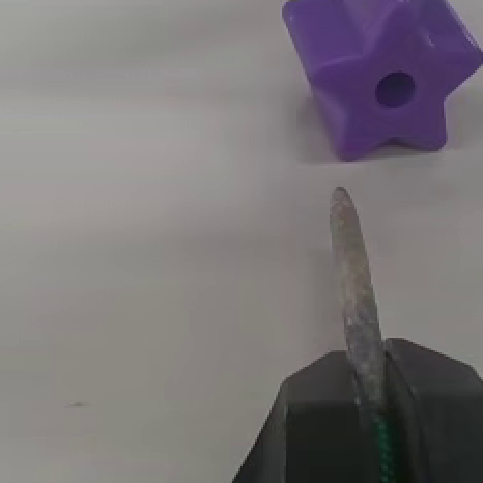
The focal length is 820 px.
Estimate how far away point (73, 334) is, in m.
0.127
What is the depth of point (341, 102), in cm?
15.1
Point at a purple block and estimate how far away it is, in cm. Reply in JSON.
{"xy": [380, 50], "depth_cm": 14.4}
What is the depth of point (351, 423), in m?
0.075
